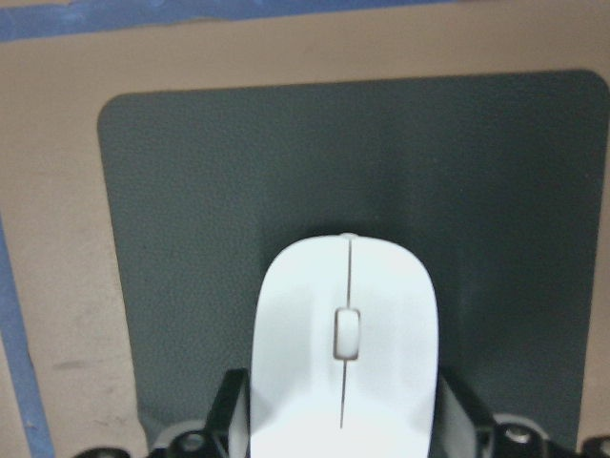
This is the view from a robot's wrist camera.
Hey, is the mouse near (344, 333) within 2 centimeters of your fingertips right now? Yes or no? No
